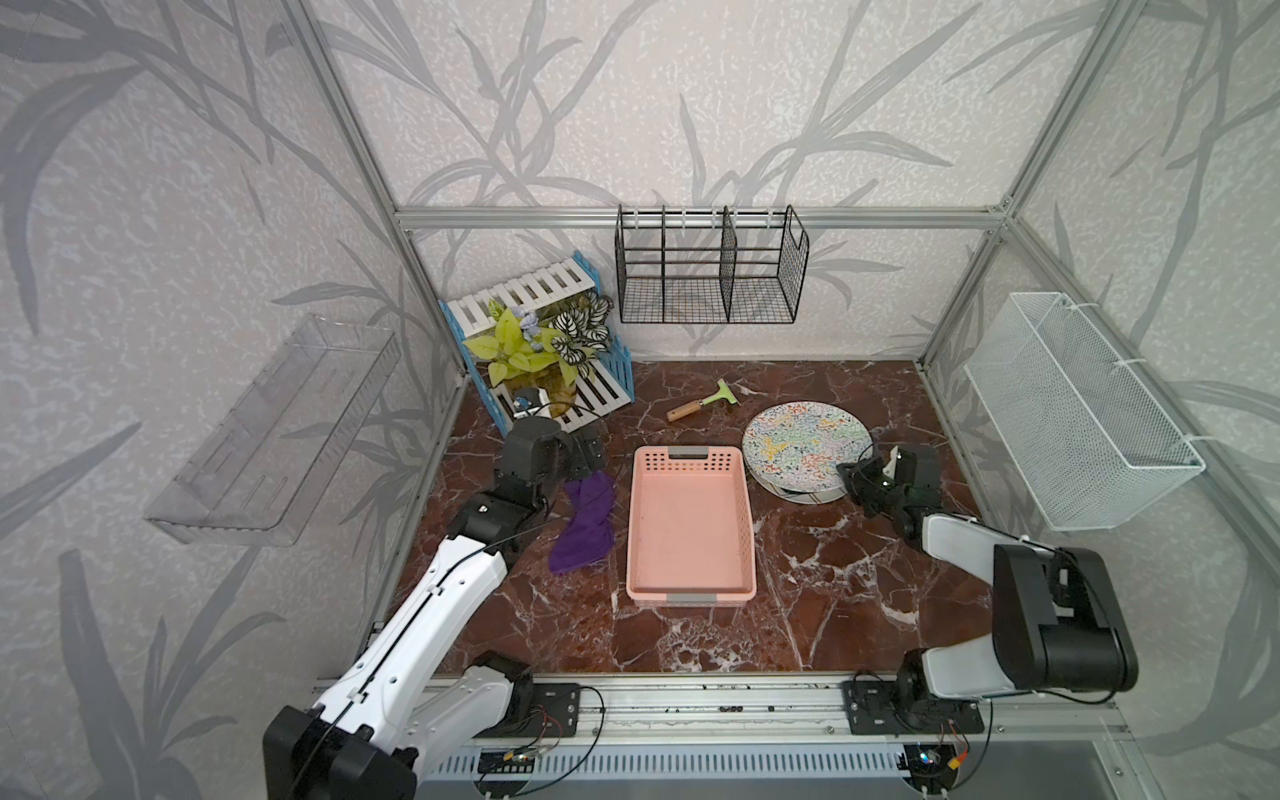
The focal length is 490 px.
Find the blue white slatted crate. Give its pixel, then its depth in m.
(464, 314), 0.926 m
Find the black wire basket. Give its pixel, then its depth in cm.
(672, 266), 106.2 cm
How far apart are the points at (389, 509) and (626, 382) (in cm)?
55.0
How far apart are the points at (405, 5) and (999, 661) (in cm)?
113.0
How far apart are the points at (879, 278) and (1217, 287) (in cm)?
55.1
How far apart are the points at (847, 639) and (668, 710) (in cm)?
31.7
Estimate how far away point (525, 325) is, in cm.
90.9
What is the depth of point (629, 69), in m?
0.790
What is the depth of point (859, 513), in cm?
97.2
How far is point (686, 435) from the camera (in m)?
1.091
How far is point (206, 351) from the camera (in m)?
0.598
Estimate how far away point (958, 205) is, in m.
0.966
